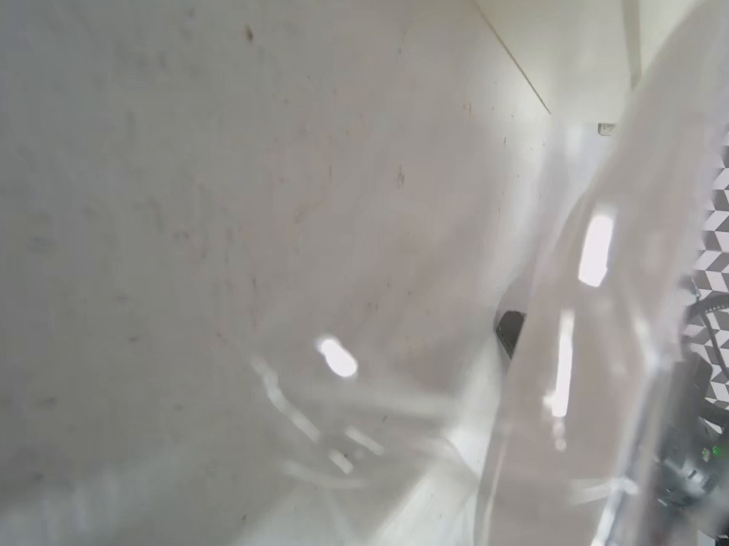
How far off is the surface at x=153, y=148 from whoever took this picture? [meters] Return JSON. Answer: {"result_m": 0.076}
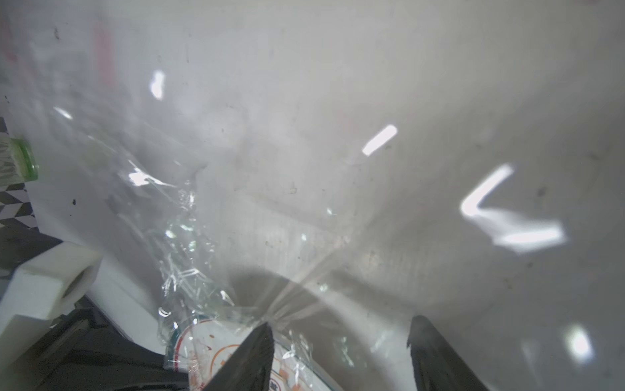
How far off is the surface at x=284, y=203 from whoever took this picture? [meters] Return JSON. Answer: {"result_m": 0.114}
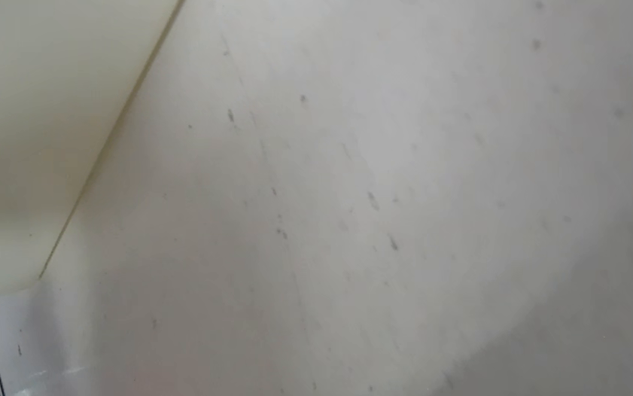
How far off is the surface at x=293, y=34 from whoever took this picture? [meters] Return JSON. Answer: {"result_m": 0.098}
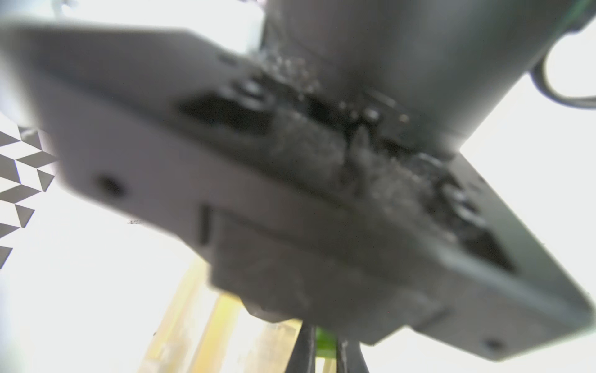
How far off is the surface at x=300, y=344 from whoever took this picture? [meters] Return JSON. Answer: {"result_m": 0.066}
